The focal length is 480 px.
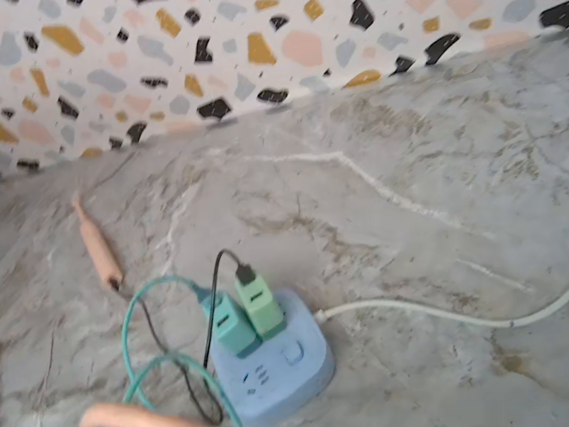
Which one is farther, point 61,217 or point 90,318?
point 61,217

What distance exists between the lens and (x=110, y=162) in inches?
30.64

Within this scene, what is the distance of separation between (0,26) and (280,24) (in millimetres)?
417

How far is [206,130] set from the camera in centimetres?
73.5

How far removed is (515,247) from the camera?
17.29 inches

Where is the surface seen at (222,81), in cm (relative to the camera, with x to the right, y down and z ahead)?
(-9.7, -19.1, 72.1)

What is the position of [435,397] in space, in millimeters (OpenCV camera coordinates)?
(118, 134, 386)

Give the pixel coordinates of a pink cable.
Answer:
[159,424]

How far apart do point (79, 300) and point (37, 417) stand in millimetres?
135

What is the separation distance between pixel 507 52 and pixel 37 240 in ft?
2.32

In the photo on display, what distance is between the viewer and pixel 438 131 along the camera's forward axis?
0.56 meters

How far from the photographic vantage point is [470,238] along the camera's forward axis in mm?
460

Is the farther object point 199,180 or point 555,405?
point 199,180

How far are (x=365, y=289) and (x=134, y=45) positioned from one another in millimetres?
478

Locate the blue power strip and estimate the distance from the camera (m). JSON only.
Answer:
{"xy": [273, 378], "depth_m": 0.410}

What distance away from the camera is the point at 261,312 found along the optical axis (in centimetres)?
40.6

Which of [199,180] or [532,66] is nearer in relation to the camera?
[532,66]

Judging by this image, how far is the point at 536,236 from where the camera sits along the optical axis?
0.44 m

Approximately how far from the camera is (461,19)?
24.32 inches
